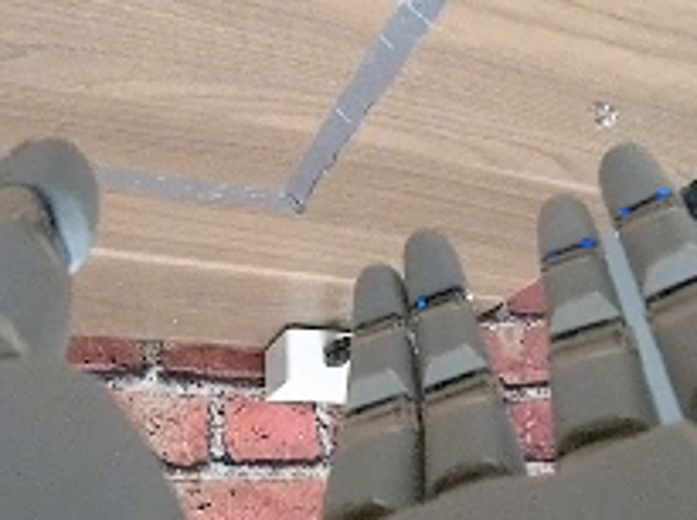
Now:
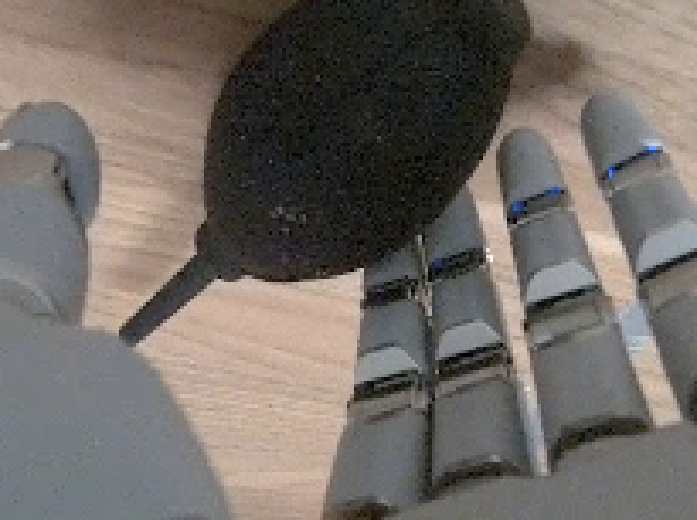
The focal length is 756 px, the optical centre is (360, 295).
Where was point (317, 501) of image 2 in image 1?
[191, 118]
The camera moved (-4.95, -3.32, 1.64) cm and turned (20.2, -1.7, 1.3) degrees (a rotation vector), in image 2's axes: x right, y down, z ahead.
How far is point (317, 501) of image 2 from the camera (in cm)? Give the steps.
Same point in image 1: (191, 118)
Lens distortion: small, but non-square pixels can throw off triangulation
Depth ≈ 34.5 cm
